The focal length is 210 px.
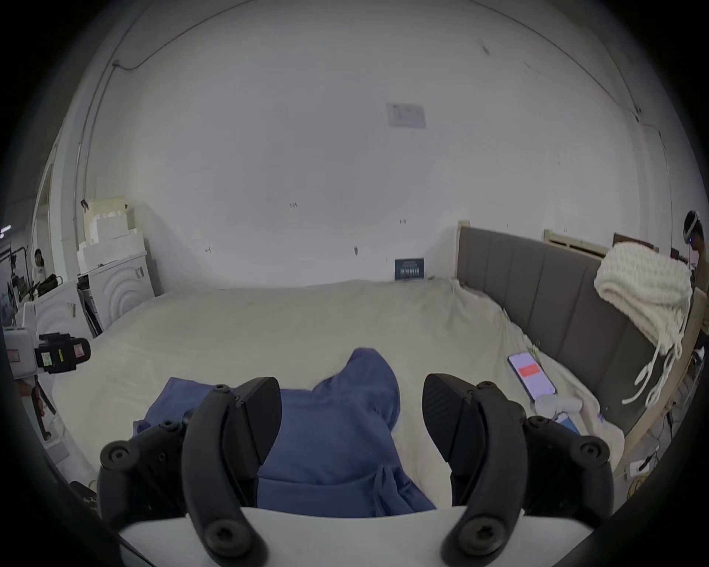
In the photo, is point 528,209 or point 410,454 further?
point 528,209

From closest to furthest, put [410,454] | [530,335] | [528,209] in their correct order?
[410,454], [530,335], [528,209]

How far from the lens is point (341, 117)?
935 mm

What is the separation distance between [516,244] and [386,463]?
2.444 ft

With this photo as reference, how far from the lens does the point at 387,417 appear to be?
0.354 metres

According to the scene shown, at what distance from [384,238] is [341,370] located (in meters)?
0.836

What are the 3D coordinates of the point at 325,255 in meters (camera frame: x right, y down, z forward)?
(-0.169, -0.162, 1.188)

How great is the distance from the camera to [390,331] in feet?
2.169

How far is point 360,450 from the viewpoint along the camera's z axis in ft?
0.971

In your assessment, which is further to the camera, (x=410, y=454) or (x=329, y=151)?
(x=329, y=151)

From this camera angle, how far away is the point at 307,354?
1.871 ft

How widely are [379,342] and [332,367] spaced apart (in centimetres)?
16.7

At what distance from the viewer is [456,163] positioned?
1.009 metres

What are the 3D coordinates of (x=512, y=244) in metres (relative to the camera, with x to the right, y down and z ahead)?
(0.562, -0.142, 0.606)

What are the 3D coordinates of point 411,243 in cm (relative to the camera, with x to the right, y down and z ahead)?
(32.9, -23.3, 116.9)

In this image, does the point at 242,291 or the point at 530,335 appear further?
the point at 242,291

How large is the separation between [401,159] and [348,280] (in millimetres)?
759

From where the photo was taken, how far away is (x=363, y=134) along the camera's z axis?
0.972 meters

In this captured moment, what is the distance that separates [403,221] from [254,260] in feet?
3.000

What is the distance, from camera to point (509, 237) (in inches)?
25.02

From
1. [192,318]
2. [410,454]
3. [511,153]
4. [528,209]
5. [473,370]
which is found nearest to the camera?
[410,454]

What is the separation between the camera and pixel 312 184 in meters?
1.061

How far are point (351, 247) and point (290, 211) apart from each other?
0.408 meters
